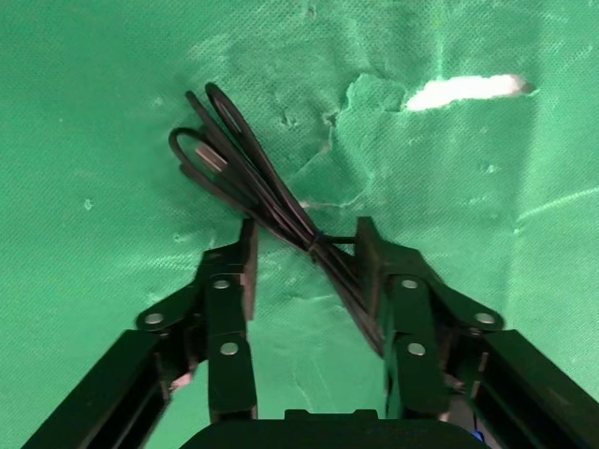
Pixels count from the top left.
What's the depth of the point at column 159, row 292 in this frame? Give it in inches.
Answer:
6.0 inches
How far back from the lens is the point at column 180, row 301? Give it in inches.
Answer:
4.6 inches
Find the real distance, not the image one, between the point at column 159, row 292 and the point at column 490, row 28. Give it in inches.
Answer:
6.1 inches
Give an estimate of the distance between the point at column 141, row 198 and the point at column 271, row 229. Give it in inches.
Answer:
1.9 inches
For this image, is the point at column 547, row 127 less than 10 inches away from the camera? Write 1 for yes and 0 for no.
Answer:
1
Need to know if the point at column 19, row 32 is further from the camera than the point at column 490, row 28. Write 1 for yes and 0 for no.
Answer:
0
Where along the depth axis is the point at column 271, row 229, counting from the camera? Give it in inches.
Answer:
6.1 inches
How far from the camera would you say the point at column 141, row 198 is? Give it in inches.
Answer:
5.6 inches
